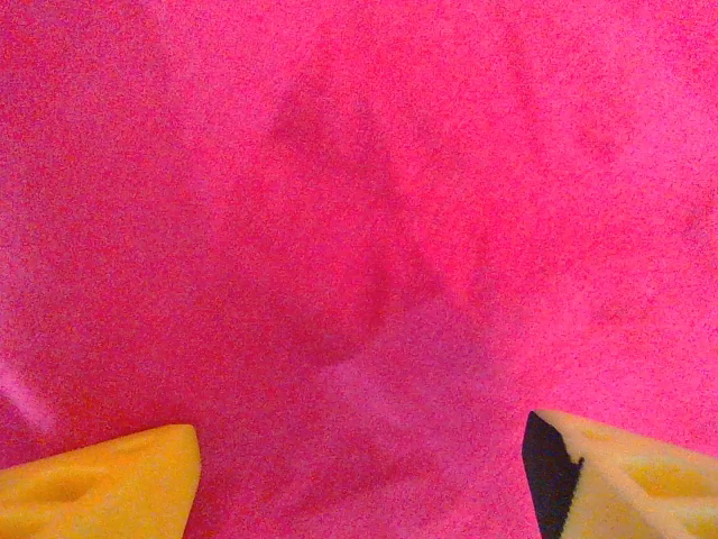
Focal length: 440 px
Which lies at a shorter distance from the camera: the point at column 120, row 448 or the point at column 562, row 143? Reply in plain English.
The point at column 120, row 448 sits closer.
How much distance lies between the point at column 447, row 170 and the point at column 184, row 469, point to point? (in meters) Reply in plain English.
0.083 m or so.
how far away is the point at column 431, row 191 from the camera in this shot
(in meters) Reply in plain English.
Maybe 0.096 m.
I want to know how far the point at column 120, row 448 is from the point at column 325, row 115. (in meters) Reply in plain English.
It's about 0.073 m.
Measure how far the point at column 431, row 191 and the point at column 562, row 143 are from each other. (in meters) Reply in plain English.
The distance is about 0.034 m.
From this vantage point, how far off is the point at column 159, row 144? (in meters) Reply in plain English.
Maybe 0.080 m.
